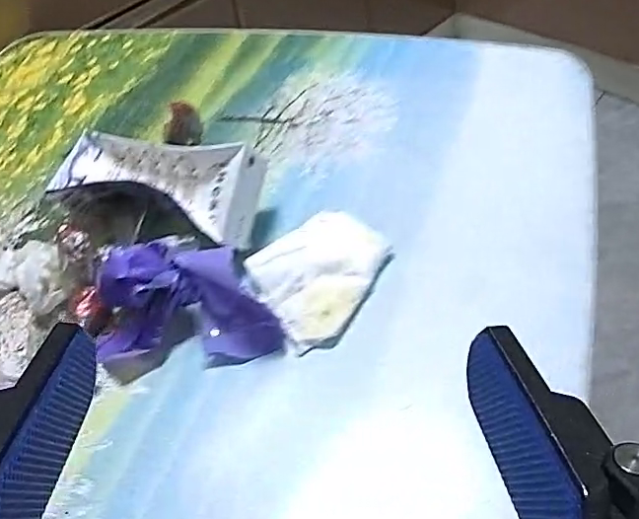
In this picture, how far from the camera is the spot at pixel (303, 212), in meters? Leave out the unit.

0.344

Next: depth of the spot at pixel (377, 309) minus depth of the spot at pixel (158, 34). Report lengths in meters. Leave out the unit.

-0.239

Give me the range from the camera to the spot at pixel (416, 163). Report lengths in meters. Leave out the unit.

0.360

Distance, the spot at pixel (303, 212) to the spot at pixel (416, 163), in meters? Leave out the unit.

0.076

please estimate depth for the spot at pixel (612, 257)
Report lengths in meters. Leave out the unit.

0.861

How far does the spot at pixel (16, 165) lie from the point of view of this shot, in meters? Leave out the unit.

0.418

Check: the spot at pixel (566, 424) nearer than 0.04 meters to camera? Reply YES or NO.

NO

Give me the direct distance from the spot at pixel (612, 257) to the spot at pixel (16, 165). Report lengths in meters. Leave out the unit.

0.815

